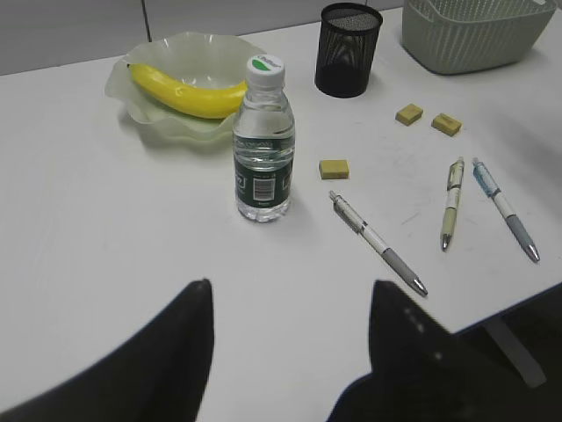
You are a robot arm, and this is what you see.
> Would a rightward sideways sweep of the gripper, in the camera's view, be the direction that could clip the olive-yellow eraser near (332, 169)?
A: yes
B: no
A
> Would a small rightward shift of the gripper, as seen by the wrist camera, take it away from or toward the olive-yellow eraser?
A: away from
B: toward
B
